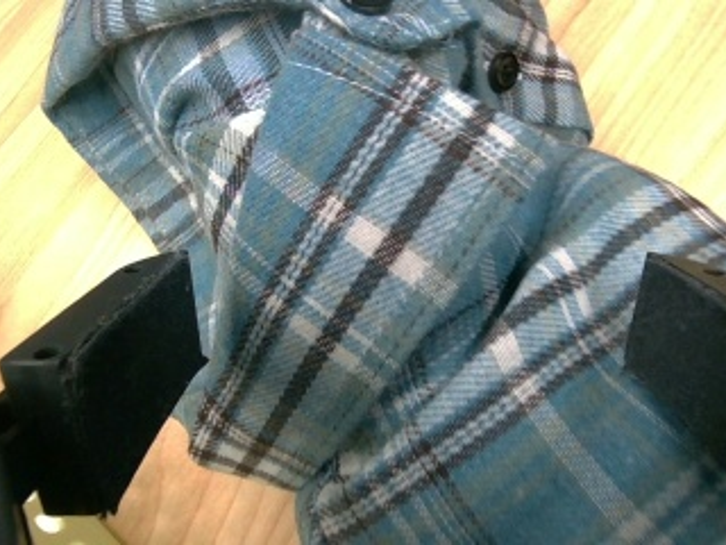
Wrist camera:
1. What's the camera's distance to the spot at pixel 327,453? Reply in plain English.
Depth: 4.2 in.
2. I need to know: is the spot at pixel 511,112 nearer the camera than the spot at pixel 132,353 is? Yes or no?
no
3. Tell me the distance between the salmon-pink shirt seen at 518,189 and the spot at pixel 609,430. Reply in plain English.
I can't spot any salmon-pink shirt.
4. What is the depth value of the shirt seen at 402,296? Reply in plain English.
3.4 in or so.
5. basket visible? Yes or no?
no
